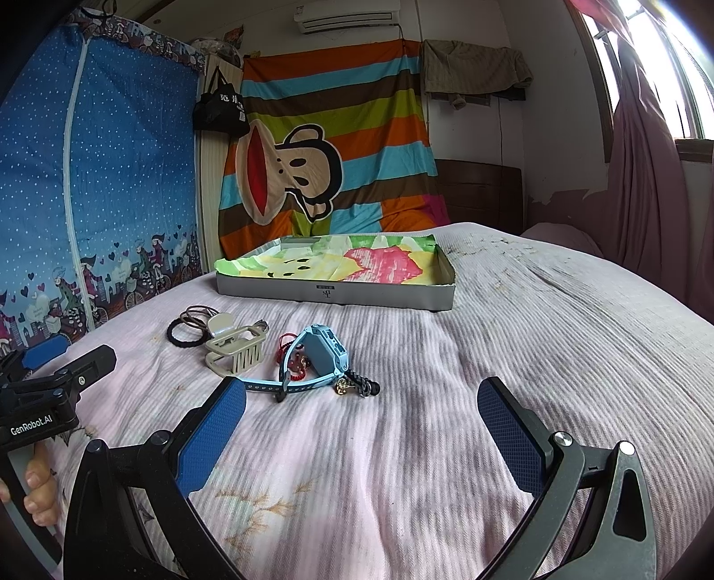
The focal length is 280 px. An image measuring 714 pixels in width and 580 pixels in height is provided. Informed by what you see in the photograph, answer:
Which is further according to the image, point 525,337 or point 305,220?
point 305,220

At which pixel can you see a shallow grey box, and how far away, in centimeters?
(335, 292), 34.5 centimeters

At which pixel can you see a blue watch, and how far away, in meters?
(321, 353), 0.245 meters

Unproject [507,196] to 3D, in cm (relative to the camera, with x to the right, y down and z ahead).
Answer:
(99.6, -70.3, 154.9)

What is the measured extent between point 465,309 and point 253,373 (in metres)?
0.24

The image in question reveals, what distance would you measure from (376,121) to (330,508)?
184.9 centimetres

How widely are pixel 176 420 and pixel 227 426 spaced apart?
0.12 m

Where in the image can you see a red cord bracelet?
[292, 357]

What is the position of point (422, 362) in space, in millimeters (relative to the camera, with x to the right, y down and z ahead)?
(58, 56, 237)

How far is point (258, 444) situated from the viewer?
0.516 ft

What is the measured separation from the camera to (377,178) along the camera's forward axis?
58.04 inches

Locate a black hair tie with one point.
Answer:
(188, 335)

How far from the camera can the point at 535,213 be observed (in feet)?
4.76

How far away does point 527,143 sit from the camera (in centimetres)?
138.6

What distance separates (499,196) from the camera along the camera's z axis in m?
1.56

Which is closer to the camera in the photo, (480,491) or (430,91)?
(480,491)

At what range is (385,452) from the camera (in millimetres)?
159

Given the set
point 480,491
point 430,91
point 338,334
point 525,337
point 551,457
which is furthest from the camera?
point 430,91

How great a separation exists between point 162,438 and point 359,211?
58.24 inches

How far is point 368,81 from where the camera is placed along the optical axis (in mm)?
1410

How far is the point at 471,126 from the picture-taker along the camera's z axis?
1471mm
